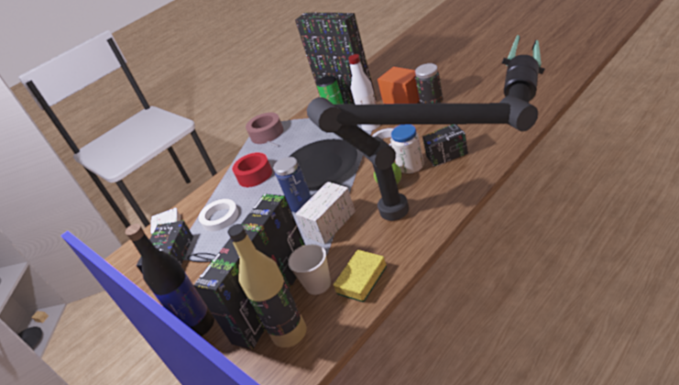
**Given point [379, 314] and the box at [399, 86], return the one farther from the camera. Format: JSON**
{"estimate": "box at [399, 86]"}

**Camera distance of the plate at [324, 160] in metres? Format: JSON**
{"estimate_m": 1.59}

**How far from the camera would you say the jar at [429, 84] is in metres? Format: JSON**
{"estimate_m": 1.62}

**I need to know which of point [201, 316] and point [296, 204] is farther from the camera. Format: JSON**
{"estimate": "point [296, 204]"}

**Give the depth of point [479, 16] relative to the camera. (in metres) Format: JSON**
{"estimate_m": 2.09}

